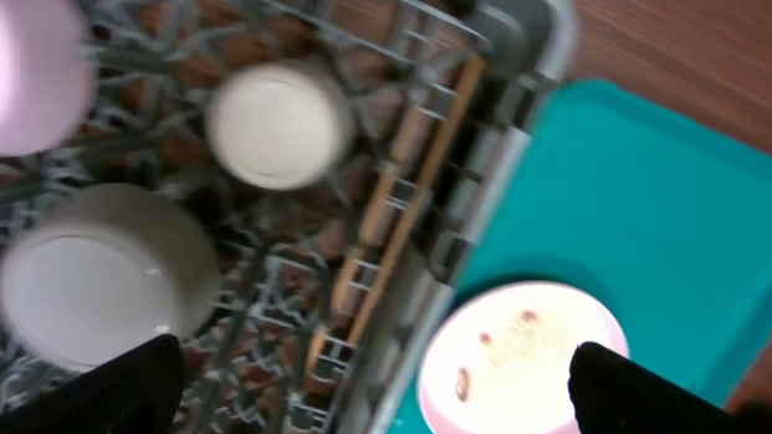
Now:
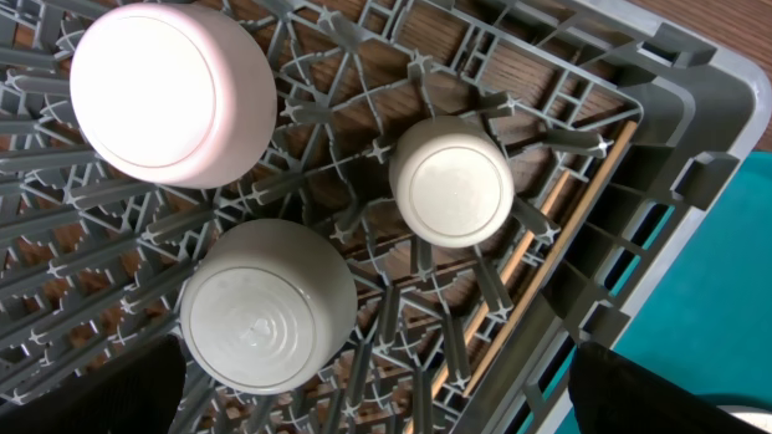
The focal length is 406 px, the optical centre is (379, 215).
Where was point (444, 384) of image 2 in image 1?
[329, 338]
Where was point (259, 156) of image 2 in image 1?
[78, 113]
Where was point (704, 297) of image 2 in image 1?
[563, 224]
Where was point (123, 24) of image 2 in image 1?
out of view
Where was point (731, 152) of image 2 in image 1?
[544, 72]
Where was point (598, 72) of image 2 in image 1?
[439, 5]
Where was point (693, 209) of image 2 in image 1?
[517, 131]
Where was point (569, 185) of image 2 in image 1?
[426, 125]
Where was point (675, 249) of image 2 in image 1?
[505, 172]
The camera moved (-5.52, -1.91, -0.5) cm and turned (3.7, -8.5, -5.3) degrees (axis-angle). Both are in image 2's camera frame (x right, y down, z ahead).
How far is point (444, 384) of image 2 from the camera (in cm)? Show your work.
Same point in image 1: (329, 338)
Lens distortion: small
Without the rotation = (329, 338) rotated by (-3.7, 8.5, 5.3) degrees = (377, 363)
Parallax in x = 377 - 444 = -67 px
Pixels from centre = 377 - 379 = -2 px
Depth = (focal length * move right - pixels from centre * move ahead) / parallax = (406 * (-5.52) - (-2) * (-0.5)) / (-67) = (-2241.12 - 1) / (-67) = -2242.12 / (-67) = 33.5 cm
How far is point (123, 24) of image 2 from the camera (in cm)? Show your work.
Same point in image 1: out of view, so can't triangulate
Depth by eye ~ 21.5 cm
